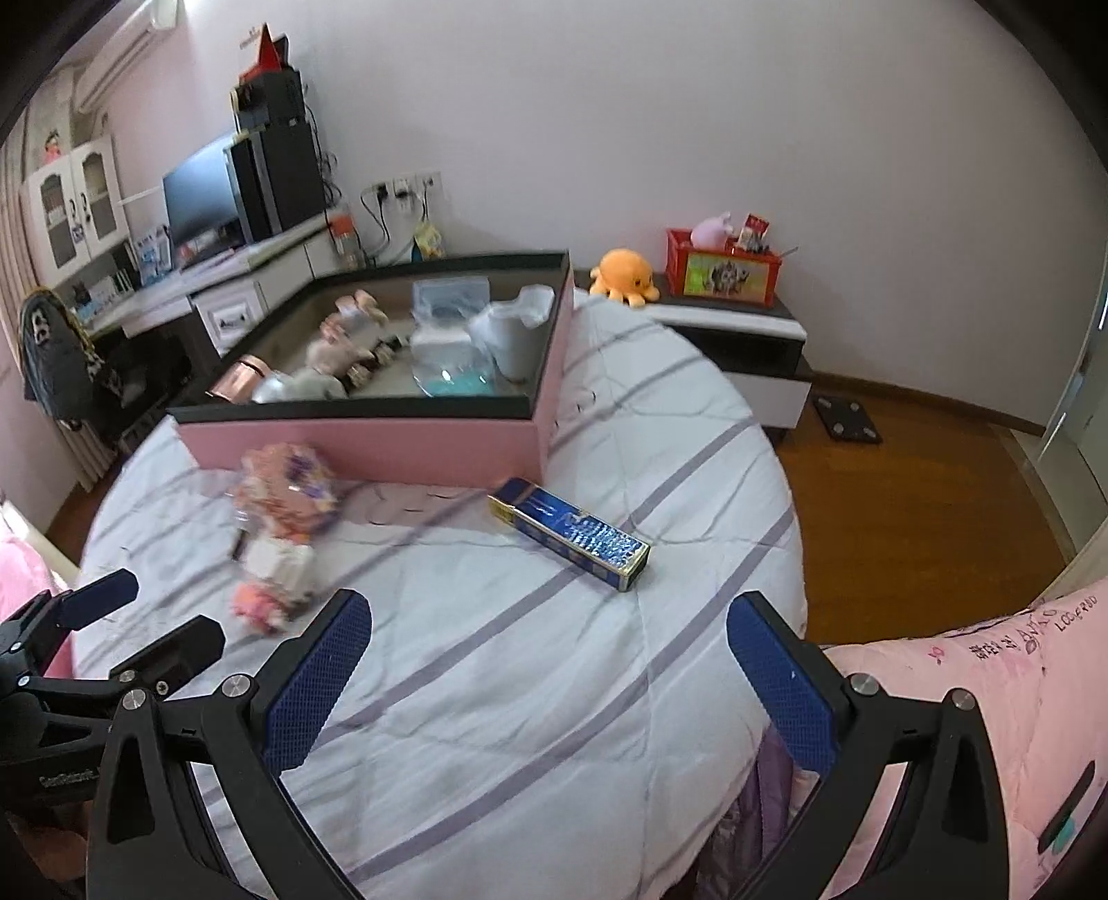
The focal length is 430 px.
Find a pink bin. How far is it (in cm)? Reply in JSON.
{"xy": [368, 444], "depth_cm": 21.9}
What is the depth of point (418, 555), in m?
0.202
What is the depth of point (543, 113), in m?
0.947
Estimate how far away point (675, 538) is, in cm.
19.9
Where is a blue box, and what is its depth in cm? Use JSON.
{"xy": [572, 534], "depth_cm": 19.1}
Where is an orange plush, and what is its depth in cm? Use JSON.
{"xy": [624, 277], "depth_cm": 104.7}
